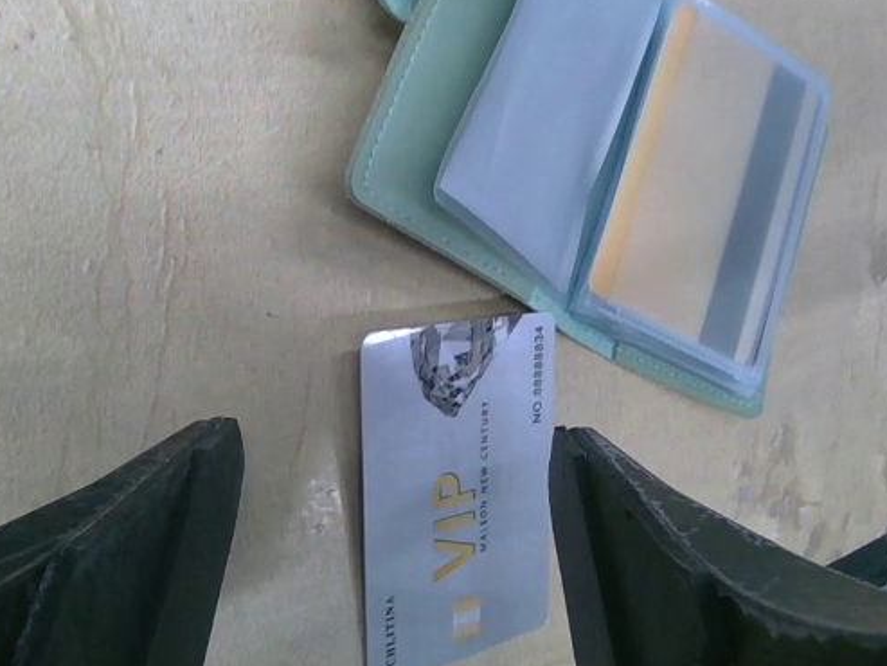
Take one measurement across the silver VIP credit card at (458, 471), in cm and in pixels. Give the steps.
Real span ≈ 8.6 cm
Opposite edges: (456, 322), (462, 657)
Span in the image = √((462 − 456)² + (657 − 322)²) = 335 px
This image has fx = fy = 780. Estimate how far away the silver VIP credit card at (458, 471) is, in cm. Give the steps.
Distance = focal length × real span ÷ span in the image = 780 × 8.6 ÷ 335 = 20.0 cm
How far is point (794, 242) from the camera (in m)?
0.22
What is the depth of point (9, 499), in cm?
14.1
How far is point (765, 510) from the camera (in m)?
0.26
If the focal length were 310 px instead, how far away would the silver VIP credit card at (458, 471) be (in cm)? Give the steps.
Distance = focal length × real span ÷ span in the image = 310 × 8.6 ÷ 335 = 8.0 cm
